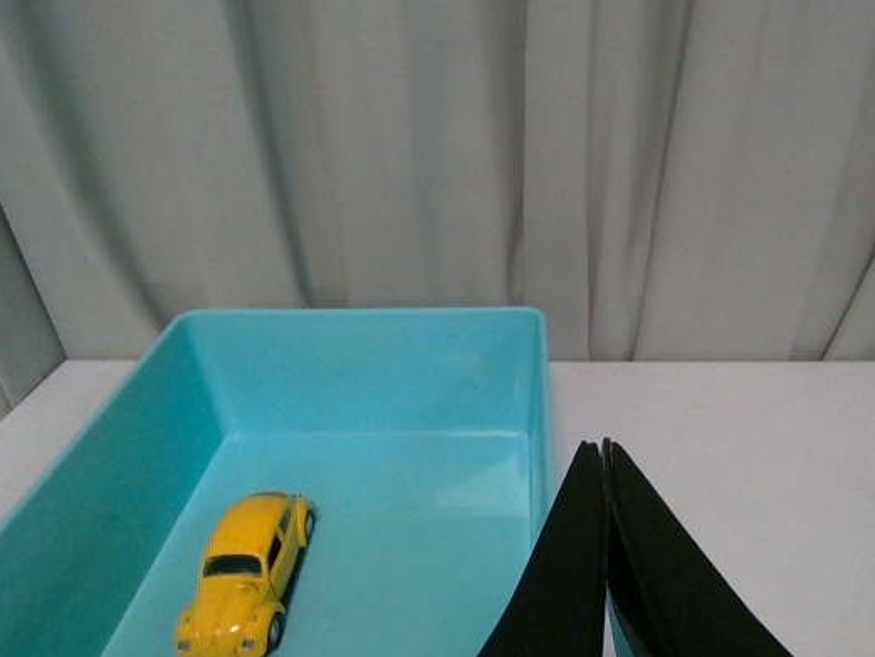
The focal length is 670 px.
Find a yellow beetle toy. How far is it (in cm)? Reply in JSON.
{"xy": [246, 578], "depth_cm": 33.6}
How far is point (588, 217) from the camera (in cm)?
48.4
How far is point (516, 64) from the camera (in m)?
0.430
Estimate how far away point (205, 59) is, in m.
0.396
